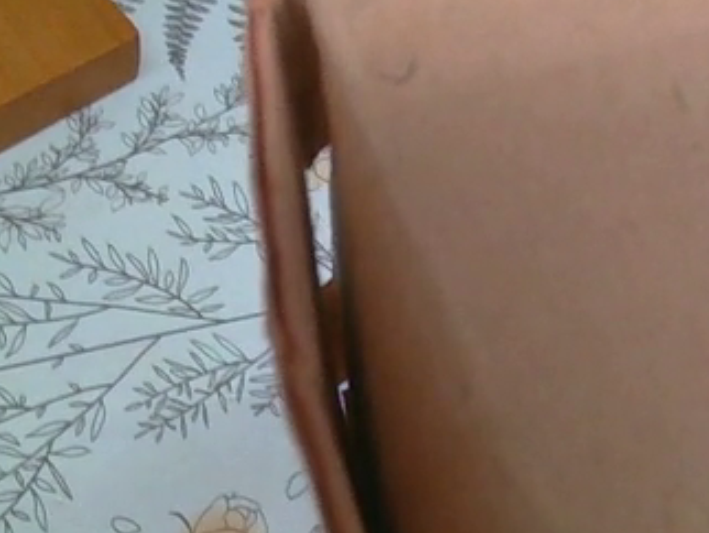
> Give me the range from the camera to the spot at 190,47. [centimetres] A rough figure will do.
24 centimetres
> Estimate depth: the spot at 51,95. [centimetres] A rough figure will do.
21 centimetres
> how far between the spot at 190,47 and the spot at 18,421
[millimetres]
114 millimetres
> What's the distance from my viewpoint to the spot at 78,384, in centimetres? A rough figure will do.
20 centimetres
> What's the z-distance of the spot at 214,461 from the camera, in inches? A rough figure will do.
8 inches
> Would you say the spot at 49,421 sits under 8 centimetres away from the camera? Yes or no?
no
